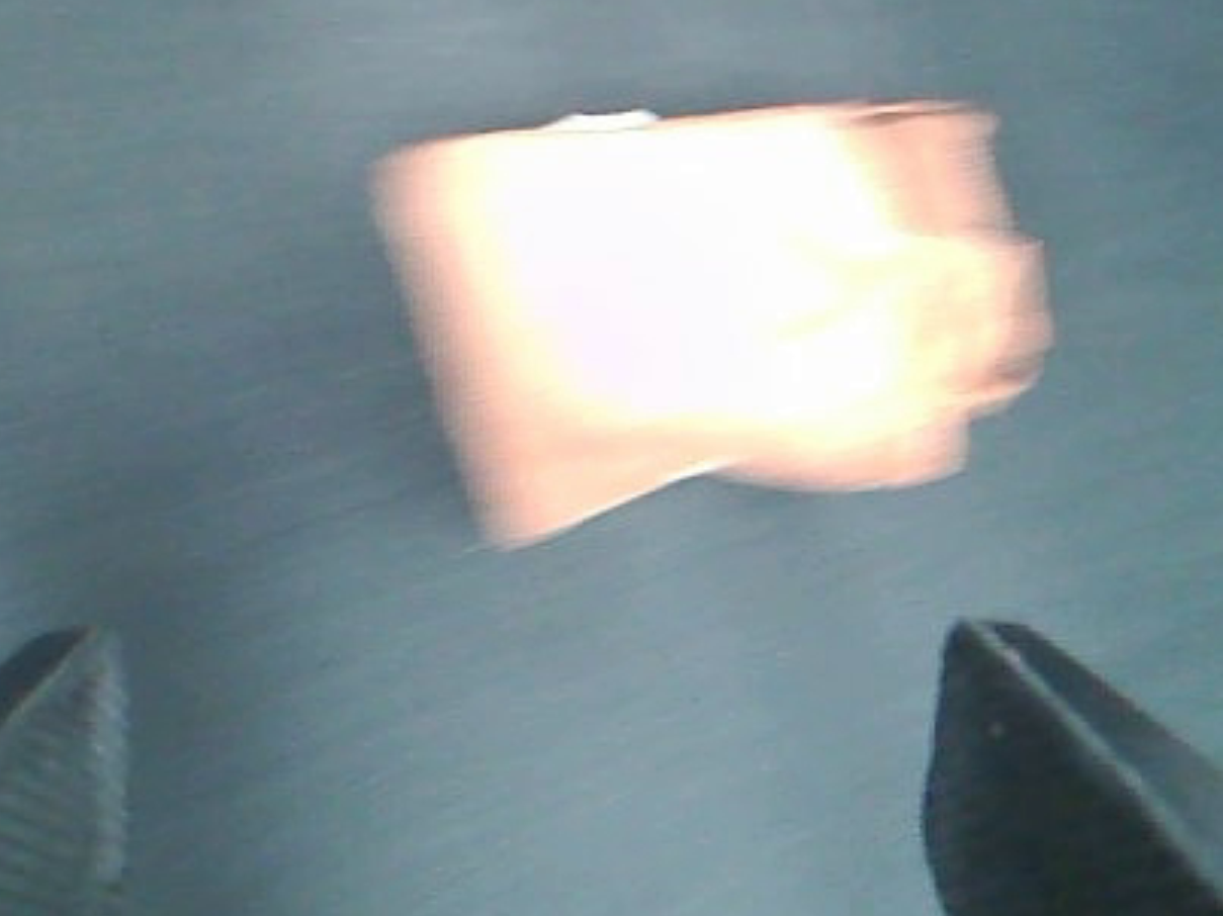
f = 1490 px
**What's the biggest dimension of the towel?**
roughly 20.5cm

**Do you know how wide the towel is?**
roughly 11.3cm

